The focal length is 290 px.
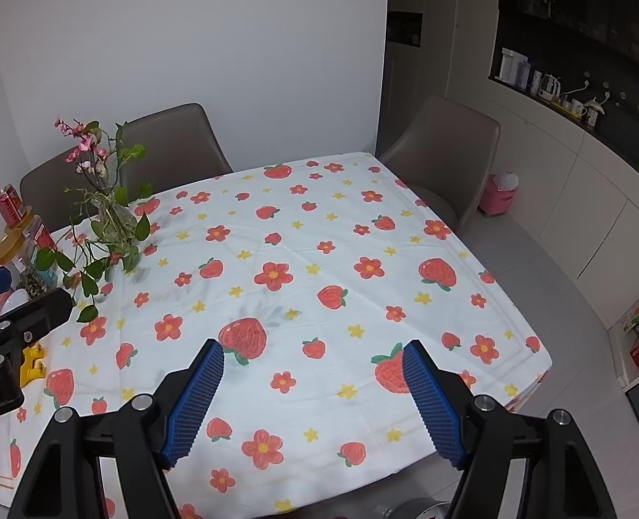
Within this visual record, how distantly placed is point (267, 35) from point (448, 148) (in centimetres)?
86.5

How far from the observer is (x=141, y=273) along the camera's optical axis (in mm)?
517

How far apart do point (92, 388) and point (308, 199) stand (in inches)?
23.75

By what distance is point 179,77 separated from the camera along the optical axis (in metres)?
0.889

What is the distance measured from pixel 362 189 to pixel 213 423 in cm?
60.7

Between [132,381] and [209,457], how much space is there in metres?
0.176

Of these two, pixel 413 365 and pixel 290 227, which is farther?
pixel 290 227

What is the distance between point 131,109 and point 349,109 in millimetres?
981

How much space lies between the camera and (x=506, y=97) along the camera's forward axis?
1.554 m

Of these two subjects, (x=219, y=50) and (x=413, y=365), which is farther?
(x=219, y=50)

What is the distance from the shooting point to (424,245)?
0.581m

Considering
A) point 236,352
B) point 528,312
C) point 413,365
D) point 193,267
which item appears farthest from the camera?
point 528,312

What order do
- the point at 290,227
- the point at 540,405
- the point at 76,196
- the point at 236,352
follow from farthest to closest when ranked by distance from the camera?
the point at 540,405
the point at 76,196
the point at 290,227
the point at 236,352

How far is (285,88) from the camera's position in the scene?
1.102m

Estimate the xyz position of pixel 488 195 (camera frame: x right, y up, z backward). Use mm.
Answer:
(1174, 449, -1776)

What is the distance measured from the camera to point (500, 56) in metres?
1.471

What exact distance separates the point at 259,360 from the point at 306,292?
14.4 cm

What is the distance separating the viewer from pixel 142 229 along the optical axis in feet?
1.675

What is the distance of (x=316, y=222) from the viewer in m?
0.626

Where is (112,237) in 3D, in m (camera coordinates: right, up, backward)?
(-0.445, 0.052, -0.519)

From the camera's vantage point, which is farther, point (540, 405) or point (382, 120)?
point (382, 120)

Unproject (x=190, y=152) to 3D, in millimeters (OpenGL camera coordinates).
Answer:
(-509, 430, -1035)

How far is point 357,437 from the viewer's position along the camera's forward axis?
12.93 inches
